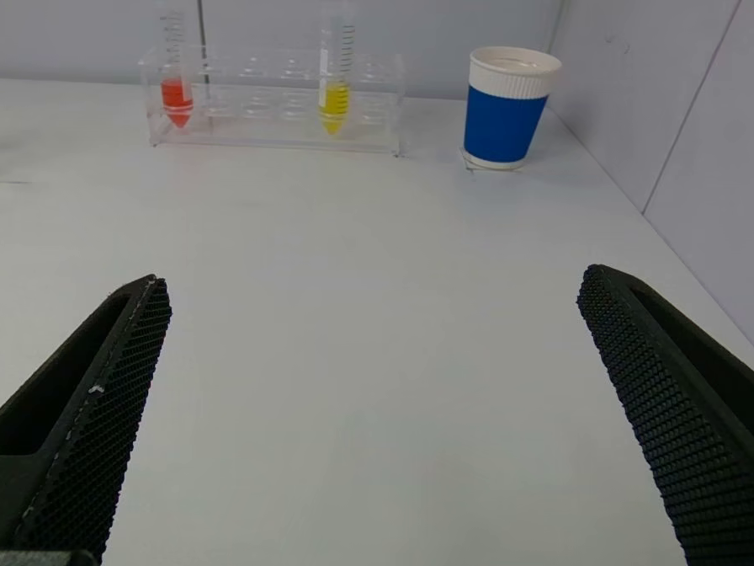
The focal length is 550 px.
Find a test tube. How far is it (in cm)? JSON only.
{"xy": [333, 85], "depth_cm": 48.6}
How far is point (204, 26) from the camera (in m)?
0.63
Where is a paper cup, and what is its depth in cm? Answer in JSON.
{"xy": [513, 72], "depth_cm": 44.3}
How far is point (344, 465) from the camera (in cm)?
25.0
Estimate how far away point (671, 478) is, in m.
0.09
